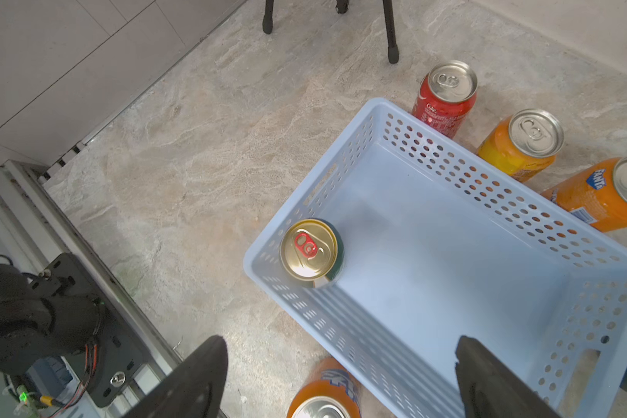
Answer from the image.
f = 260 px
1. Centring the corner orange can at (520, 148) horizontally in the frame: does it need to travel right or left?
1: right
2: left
2: left
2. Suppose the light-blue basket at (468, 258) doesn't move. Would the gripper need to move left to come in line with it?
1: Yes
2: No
2: No
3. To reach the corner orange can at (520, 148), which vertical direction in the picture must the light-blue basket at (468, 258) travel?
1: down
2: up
2: up
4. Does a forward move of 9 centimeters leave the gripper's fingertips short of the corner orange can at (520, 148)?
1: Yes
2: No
1: Yes
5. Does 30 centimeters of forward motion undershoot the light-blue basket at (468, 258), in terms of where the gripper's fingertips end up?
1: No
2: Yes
1: No
